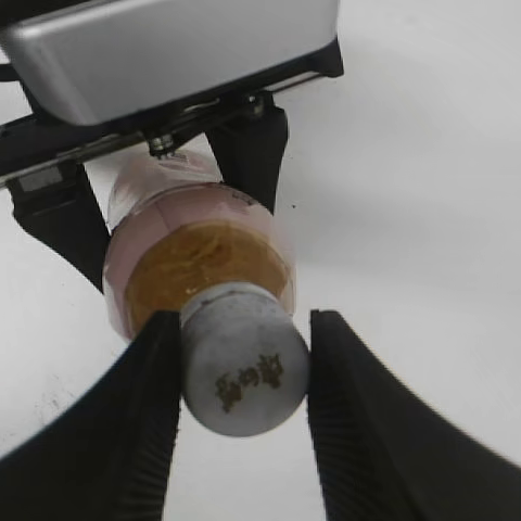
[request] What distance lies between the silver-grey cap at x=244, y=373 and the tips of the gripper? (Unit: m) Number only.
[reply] 0.018
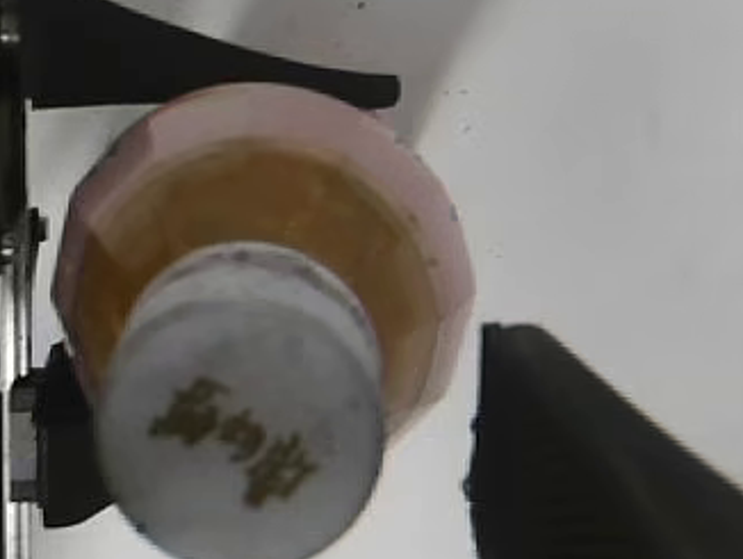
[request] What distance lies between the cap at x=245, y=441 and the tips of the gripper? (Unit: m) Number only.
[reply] 0.019
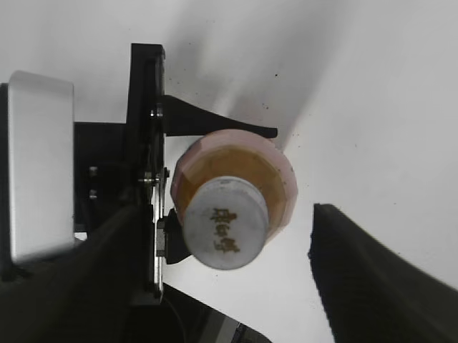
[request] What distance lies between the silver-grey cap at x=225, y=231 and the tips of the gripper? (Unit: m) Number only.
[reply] 0.013
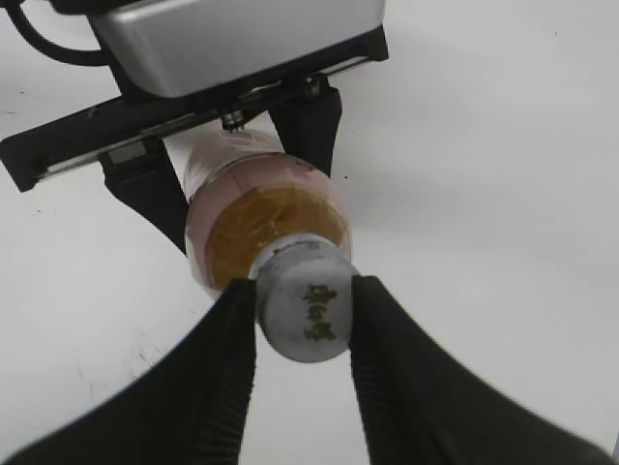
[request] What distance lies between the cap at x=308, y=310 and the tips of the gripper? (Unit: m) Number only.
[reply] 0.012
